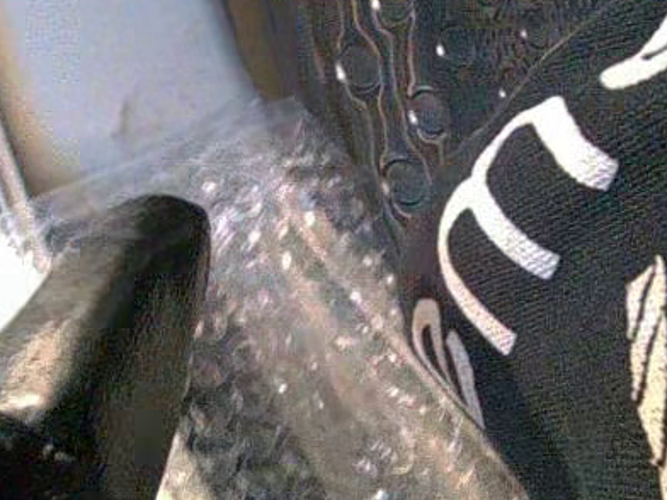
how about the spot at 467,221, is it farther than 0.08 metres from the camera yes
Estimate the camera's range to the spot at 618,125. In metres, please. Its depth is about 0.085 metres.
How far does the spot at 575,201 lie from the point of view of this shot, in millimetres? The camera is 93 millimetres from the spot at 575,201.
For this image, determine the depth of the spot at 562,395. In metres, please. I'd say 0.097 metres.
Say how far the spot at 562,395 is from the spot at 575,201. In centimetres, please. Around 2.8 centimetres, point to point.
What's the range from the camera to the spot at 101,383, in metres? Maybe 0.063 metres.
